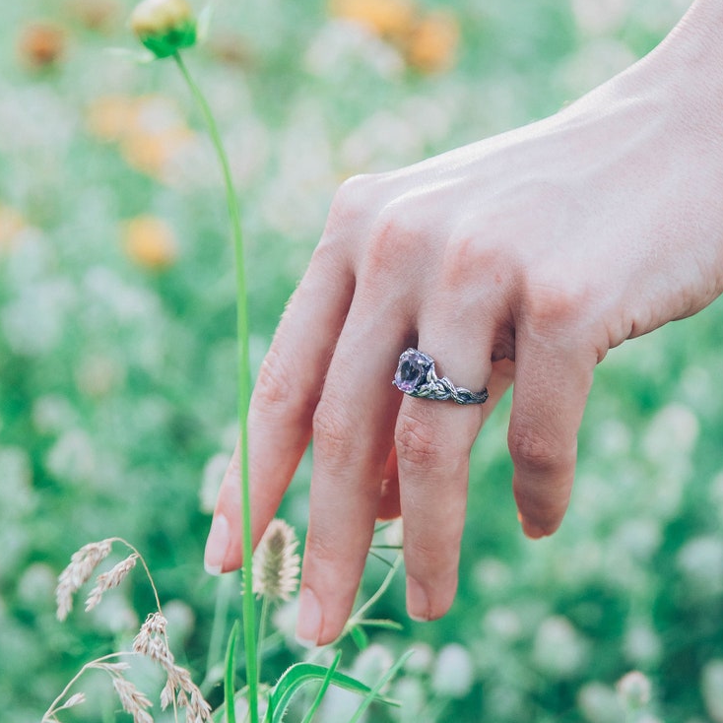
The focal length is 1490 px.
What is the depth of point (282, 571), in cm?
37.6
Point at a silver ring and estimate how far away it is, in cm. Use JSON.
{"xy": [430, 382], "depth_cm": 36.9}
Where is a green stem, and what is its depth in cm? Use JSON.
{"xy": [251, 638], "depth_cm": 32.6}
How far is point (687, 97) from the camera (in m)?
0.386
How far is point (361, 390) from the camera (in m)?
0.381
